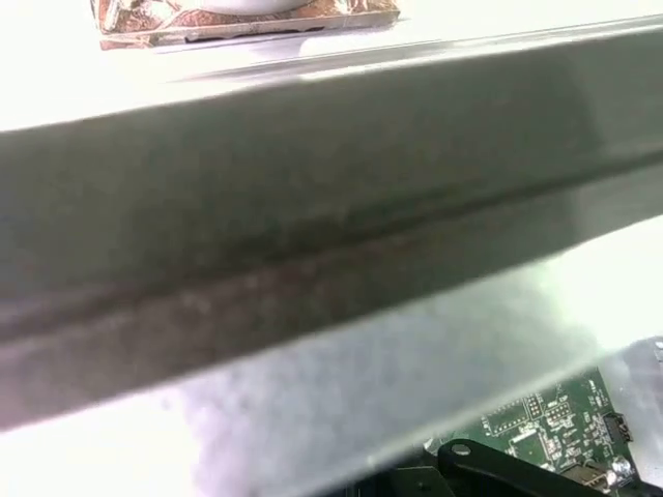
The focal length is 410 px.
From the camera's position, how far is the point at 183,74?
204mm

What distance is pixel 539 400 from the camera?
0.612 feet

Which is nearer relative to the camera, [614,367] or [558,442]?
[558,442]

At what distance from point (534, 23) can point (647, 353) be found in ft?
0.69

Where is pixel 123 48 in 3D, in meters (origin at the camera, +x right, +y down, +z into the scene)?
(-0.100, -0.101, 0.198)

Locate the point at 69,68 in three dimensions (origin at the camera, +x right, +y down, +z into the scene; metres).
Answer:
(-0.123, -0.088, 0.192)

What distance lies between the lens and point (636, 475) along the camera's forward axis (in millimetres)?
189

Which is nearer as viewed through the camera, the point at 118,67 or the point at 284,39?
the point at 118,67

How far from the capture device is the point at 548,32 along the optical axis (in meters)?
0.26

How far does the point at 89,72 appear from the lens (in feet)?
0.64

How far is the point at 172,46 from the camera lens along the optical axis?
204 millimetres

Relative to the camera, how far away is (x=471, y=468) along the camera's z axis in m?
0.10

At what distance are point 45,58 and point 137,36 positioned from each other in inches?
1.71

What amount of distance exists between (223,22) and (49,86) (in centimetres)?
8.8

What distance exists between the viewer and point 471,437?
0.579 ft

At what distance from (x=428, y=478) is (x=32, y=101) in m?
0.22

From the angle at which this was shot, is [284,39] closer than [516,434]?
No

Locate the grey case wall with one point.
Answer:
(311, 237)
